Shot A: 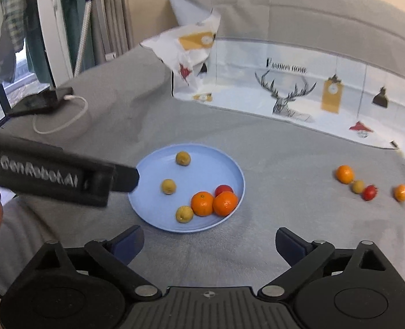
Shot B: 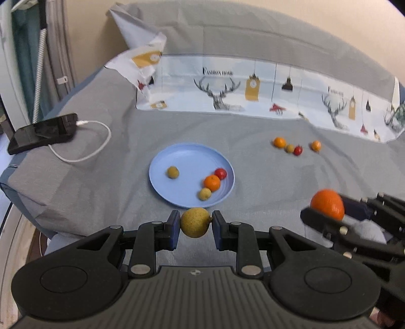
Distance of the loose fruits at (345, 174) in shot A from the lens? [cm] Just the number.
36
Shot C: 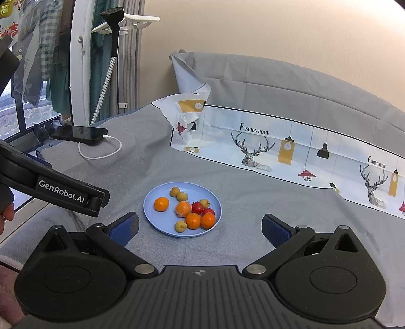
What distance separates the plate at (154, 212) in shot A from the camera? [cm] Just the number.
33
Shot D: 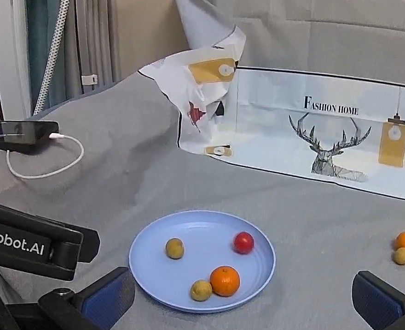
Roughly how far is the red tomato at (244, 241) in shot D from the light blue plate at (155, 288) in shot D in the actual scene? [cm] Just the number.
14
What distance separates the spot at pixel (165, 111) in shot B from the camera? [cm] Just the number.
64
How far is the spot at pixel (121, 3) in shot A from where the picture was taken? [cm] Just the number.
77
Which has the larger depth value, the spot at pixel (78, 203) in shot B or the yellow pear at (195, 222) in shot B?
spot at pixel (78, 203) in shot B
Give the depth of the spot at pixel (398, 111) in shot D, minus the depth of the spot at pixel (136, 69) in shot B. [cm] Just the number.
9
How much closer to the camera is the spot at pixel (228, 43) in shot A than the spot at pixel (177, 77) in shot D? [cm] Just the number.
15
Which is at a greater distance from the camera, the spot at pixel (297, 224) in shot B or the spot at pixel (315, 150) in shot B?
spot at pixel (315, 150) in shot B
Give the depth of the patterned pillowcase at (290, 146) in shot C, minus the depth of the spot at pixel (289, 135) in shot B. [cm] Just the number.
12
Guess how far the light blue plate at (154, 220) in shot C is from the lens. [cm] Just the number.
43
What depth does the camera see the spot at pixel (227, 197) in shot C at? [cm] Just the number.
55
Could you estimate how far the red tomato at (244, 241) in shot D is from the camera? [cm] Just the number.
46
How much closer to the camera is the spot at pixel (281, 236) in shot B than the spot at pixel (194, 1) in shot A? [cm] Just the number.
47
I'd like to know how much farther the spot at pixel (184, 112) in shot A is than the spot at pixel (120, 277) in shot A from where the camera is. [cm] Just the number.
50
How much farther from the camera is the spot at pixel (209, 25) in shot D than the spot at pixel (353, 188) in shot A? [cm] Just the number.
44
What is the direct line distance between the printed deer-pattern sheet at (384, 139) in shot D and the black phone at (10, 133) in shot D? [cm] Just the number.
73
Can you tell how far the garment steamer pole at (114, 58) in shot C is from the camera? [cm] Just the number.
72
